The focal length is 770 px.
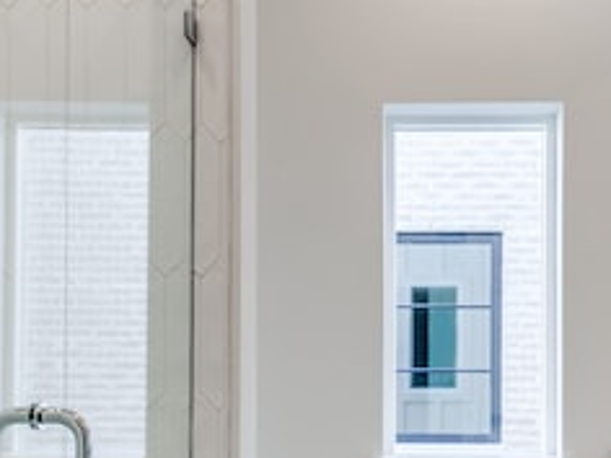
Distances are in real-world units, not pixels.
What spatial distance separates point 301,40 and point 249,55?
968mm

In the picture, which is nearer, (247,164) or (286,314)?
(247,164)

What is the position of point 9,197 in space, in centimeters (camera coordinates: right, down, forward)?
(-50, -4, 148)

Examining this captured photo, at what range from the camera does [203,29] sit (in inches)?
65.0

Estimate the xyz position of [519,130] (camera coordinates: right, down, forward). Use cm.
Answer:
(72, -32, 257)

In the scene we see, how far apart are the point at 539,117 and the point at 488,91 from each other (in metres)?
0.22

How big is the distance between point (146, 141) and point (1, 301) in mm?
387

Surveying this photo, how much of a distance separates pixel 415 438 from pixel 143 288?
1.31 metres

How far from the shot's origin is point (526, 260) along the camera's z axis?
2515 millimetres

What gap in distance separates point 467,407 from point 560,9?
132cm

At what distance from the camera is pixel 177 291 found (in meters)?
1.55

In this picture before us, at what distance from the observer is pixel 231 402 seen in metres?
1.56

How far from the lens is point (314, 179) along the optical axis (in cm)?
253

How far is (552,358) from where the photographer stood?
243 centimetres

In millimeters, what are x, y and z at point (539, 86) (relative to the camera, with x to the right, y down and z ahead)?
(754, -449, 2463)

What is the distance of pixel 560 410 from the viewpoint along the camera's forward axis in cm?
232

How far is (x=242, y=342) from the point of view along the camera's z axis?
5.15 feet

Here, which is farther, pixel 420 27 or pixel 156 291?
pixel 420 27

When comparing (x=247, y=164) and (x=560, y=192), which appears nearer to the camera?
(x=247, y=164)

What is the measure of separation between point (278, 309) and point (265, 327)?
7 cm

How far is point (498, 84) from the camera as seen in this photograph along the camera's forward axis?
97.8 inches
